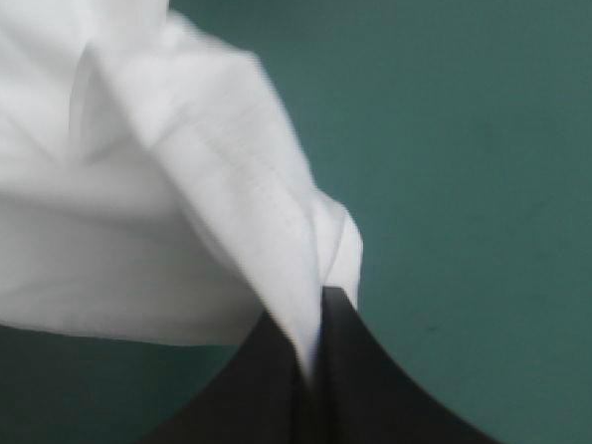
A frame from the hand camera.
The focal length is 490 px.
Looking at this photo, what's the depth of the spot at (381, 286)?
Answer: 23.6 centimetres.
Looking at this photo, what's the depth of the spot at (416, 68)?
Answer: 24.0 centimetres.
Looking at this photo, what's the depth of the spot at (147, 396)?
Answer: 22.3 centimetres.
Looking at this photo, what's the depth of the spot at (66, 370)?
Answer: 21.7 centimetres.
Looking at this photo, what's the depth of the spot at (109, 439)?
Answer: 22.0 centimetres.
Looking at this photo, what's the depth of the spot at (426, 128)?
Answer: 24.1 centimetres.
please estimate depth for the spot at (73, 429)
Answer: 21.8 centimetres.
